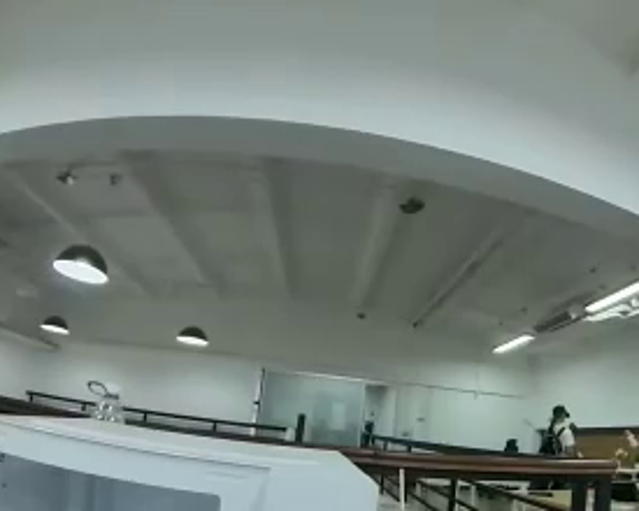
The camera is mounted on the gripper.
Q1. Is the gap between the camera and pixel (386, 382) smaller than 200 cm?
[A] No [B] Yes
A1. A

